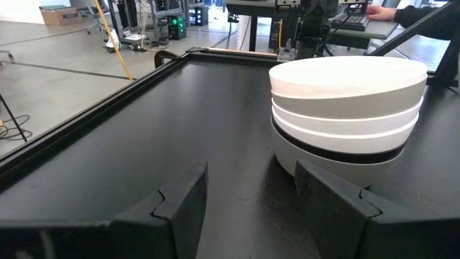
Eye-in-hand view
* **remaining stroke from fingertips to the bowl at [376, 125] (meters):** 0.102
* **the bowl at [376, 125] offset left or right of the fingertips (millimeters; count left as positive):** -120
